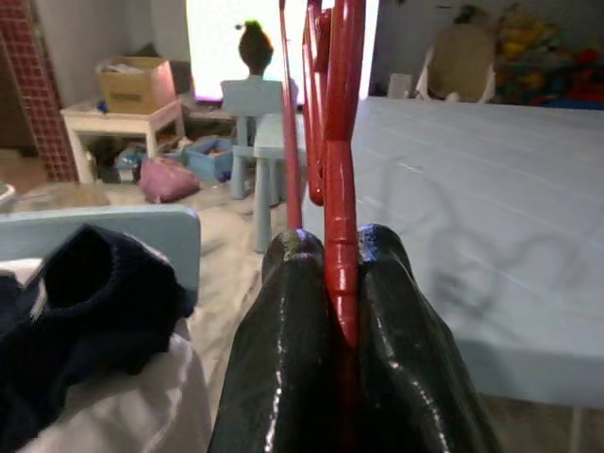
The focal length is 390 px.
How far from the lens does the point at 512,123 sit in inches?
29.22

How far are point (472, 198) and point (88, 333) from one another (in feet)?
1.15

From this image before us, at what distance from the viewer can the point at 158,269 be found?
28.7cm

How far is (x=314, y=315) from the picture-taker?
0.206ft

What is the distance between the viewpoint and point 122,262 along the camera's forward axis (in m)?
0.25

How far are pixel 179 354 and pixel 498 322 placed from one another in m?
0.28

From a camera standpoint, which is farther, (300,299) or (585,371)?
(585,371)

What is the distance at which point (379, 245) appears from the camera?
3.25 inches

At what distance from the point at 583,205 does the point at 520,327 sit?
24.3 centimetres

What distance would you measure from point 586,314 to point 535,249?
7.5cm

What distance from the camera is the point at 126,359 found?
294mm

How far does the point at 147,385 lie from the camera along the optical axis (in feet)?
1.05

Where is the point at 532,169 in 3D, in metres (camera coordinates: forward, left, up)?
(0.479, -0.290, 0.074)

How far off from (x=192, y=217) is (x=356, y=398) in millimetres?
517

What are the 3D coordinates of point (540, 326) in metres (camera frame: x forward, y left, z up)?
(0.219, -0.137, -0.057)

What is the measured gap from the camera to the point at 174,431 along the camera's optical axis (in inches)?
12.66

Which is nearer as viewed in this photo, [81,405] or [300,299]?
[300,299]

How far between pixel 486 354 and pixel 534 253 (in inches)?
4.83

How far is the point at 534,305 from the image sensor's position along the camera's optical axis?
0.23 meters

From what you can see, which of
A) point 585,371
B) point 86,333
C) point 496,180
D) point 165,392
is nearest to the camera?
point 585,371

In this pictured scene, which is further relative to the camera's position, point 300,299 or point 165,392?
point 165,392

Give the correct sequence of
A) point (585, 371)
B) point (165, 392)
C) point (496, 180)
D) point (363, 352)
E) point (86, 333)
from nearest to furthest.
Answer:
1. point (363, 352)
2. point (585, 371)
3. point (86, 333)
4. point (165, 392)
5. point (496, 180)

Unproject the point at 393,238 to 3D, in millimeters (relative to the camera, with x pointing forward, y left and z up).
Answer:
(87, -20, -2)
